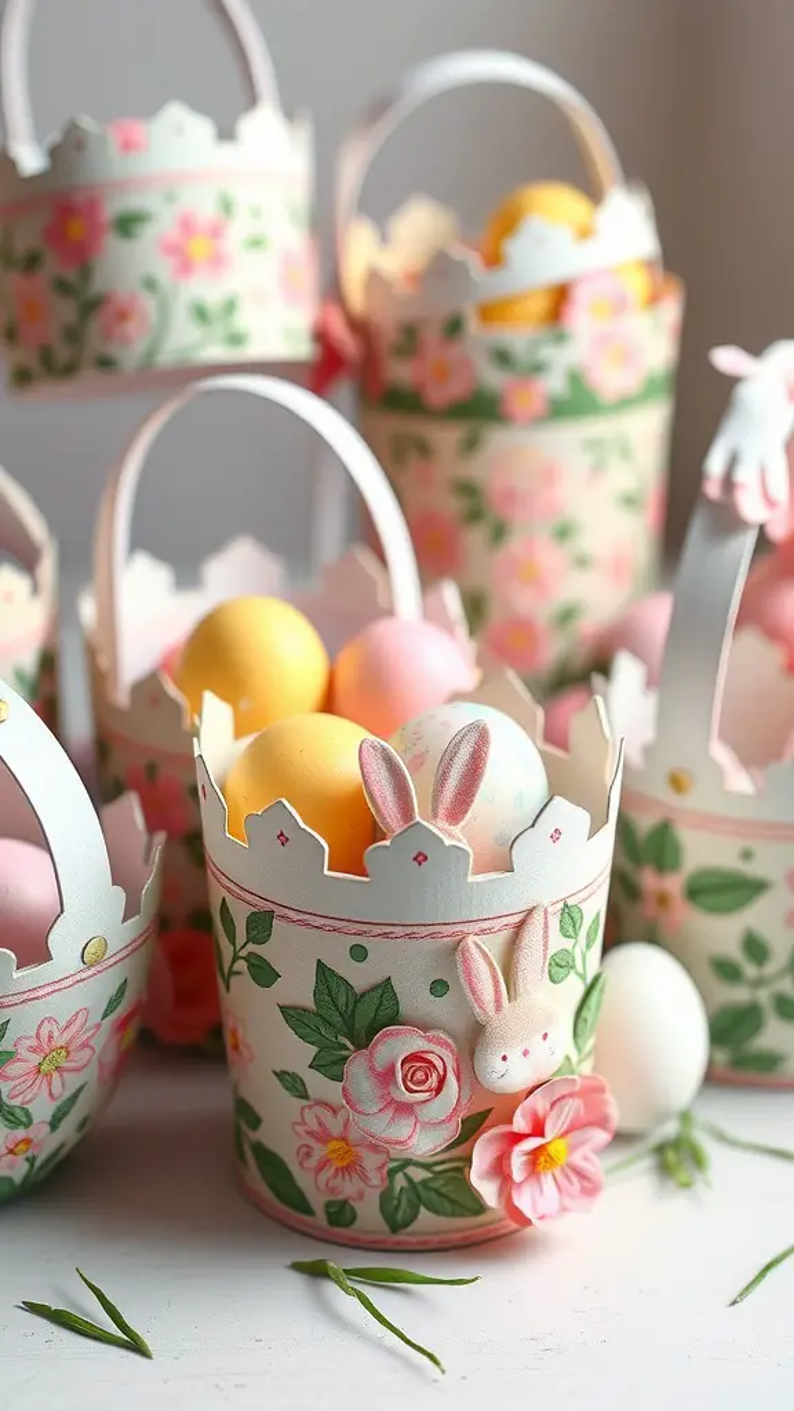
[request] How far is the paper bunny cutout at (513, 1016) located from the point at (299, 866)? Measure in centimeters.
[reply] 7.0 centimeters
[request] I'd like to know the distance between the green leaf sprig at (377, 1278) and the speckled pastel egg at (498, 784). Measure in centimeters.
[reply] 14.0 centimeters
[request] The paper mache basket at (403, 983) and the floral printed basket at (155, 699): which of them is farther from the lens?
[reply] the floral printed basket
